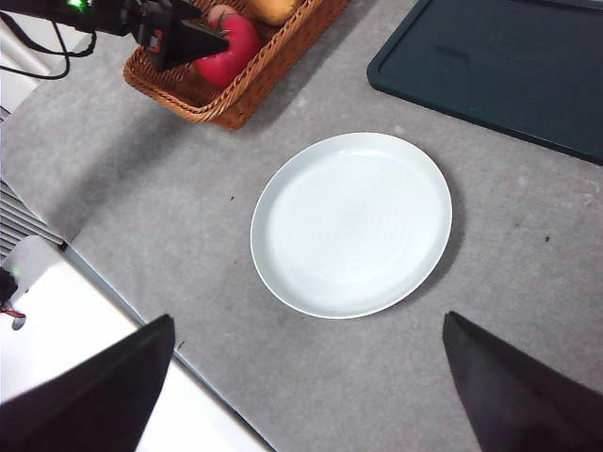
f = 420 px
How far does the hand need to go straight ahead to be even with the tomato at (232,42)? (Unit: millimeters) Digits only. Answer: 399
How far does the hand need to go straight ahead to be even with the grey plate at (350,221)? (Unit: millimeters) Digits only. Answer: 263
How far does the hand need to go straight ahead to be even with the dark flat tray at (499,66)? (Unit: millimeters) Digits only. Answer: 334
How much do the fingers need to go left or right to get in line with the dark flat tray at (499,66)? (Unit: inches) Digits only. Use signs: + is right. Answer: 7
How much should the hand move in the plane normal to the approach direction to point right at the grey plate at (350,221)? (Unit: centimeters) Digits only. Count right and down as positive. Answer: (4, 7)
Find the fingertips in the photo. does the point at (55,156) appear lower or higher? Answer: higher
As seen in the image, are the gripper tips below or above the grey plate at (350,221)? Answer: below
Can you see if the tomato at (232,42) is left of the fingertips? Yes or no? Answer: yes
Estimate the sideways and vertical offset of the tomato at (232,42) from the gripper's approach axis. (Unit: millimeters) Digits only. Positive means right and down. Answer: (-83, -89)
